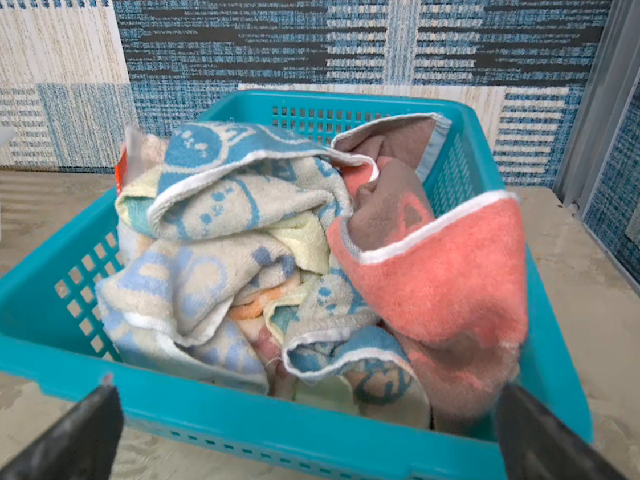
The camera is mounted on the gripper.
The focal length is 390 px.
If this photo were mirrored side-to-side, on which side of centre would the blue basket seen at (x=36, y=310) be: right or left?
Right

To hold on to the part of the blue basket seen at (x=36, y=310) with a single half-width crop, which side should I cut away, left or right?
Right

